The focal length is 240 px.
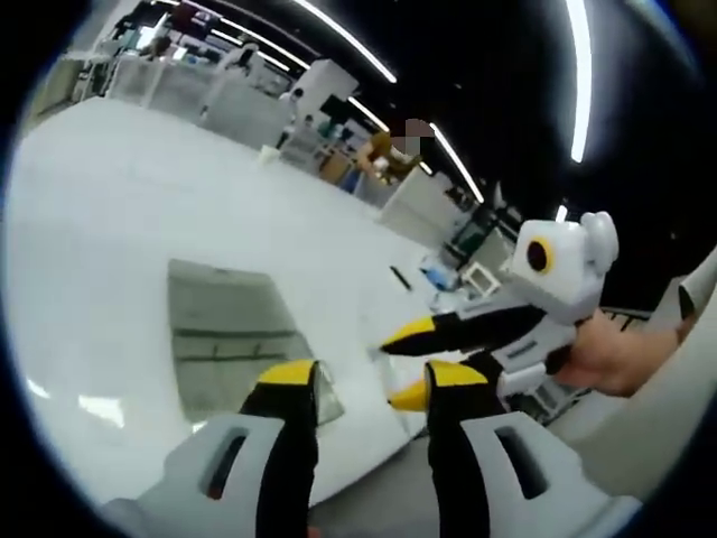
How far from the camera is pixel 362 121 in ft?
14.800

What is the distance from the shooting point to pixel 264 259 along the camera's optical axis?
1.367 ft

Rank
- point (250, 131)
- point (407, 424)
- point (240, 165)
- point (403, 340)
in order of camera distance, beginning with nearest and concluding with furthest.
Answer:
point (403, 340) → point (407, 424) → point (240, 165) → point (250, 131)

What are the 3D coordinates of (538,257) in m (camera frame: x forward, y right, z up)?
(0.138, 0.120, 0.002)

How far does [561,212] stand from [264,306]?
5036 mm

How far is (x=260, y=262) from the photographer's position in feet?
1.313

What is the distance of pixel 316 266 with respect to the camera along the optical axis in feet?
1.709

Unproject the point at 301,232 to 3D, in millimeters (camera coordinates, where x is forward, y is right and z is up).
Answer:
(605, -175, 74)

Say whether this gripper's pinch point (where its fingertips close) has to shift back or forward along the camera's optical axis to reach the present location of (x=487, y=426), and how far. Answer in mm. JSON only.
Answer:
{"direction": "back", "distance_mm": 71}

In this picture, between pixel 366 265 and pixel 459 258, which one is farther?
pixel 459 258

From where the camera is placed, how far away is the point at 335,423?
0.806 feet

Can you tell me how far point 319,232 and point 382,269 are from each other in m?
0.235

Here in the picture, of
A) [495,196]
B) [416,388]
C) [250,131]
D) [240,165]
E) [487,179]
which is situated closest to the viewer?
[416,388]

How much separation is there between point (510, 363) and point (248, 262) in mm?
398

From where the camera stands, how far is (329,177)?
4217 millimetres

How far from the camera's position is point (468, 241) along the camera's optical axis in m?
2.126

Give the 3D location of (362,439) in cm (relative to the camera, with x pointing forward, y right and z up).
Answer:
(24.4, -0.8, -23.1)

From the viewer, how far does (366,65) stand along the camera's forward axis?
3.832m

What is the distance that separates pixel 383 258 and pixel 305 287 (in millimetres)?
470

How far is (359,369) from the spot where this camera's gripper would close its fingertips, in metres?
0.260

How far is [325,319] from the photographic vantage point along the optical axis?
1.308 ft

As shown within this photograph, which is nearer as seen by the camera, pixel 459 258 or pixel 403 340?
pixel 403 340

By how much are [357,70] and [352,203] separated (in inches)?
179.22

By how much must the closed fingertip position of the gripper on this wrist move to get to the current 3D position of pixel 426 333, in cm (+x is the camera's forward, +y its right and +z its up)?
(4.9, 4.7, -0.5)

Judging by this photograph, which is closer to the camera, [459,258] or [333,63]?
[459,258]

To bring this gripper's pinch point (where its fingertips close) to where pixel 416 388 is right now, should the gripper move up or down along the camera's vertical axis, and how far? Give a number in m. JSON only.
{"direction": "down", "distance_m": 0.024}

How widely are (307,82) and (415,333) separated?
5168mm
